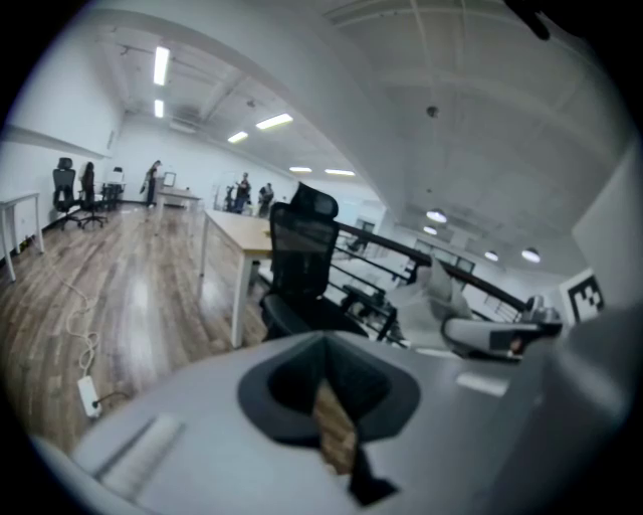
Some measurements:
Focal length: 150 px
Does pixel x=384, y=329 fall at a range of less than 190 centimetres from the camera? yes
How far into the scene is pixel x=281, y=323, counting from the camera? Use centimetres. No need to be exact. 47 centimetres
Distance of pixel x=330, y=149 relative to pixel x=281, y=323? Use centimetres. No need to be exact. 462 centimetres
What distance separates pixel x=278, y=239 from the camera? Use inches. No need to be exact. 29 inches
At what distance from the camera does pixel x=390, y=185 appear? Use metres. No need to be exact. 3.39 metres
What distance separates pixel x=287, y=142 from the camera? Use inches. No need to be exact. 146 inches
